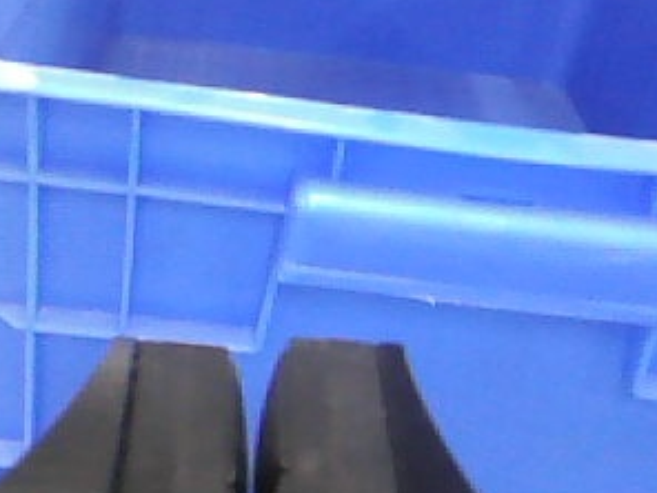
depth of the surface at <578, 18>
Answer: Depth: 67.6 cm.
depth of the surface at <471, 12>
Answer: Depth: 68.7 cm.
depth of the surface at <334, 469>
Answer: Depth: 9.6 cm.
